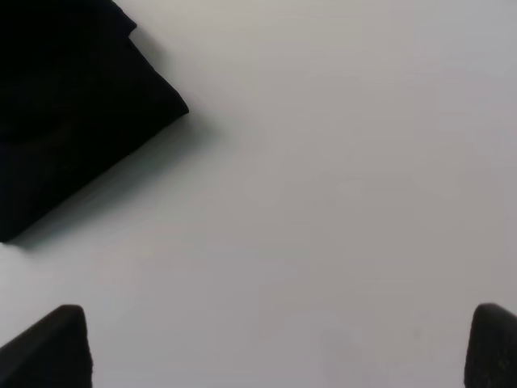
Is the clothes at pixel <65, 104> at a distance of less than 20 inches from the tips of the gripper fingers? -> Yes.
